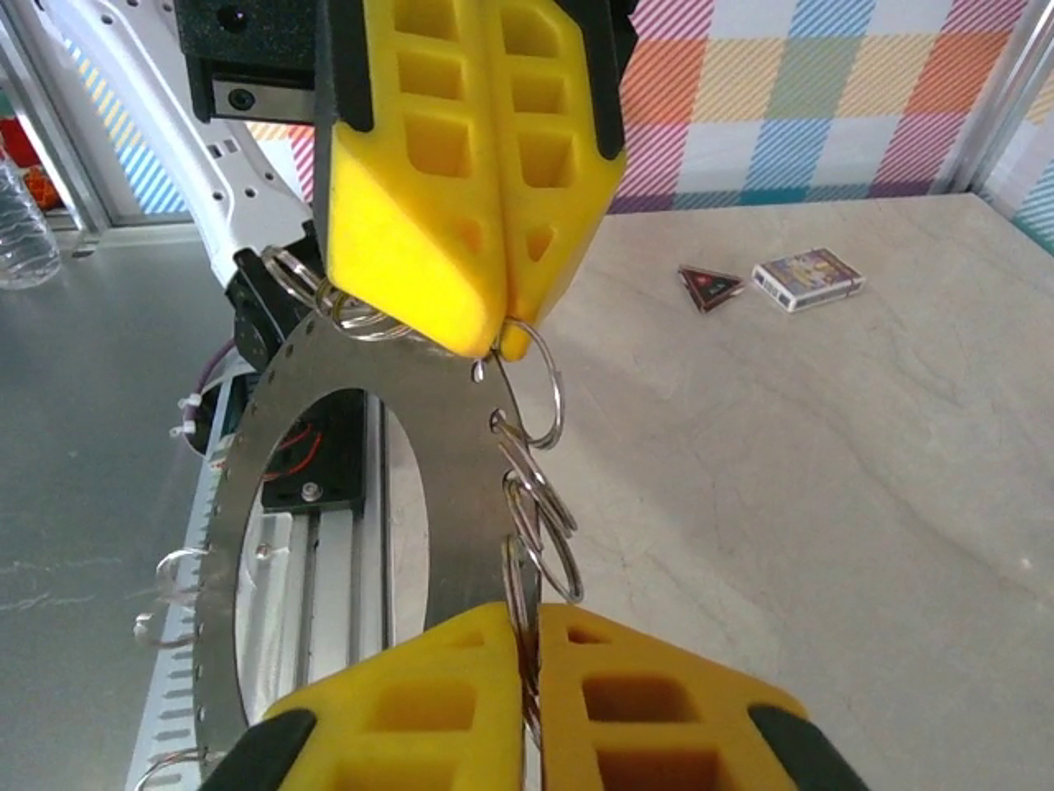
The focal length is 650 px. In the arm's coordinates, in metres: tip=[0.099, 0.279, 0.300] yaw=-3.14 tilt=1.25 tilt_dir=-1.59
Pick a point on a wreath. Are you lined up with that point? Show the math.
Wreath: pixel (463, 463)
Where the gripper would land if it went straight down: below the picture
Offset right in the picture ≈ -0.011 m
Offset up in the picture ≈ 0.033 m
Picture right, in the arm's axes = (cos(yaw), sin(yaw)) = (cos(-3.14), sin(-3.14)) = (-1.000, -0.002)
Picture up, in the arm's axes = (-sin(yaw), cos(yaw)) = (0.002, -1.000)
Move = offset right × picture right + offset up × picture up = -0.011 × (-1.000, -0.002) + 0.033 × (0.002, -1.000) = (0.011, -0.033) m
Goal = tip + move = (0.099, 0.279) + (0.011, -0.033) = (0.110, 0.246) m
Distance to move = √(0.011² + (-0.033)²) = 0.035 m
Lined up (within 0.02 m)? 0.035 ≥ 0.02, so no
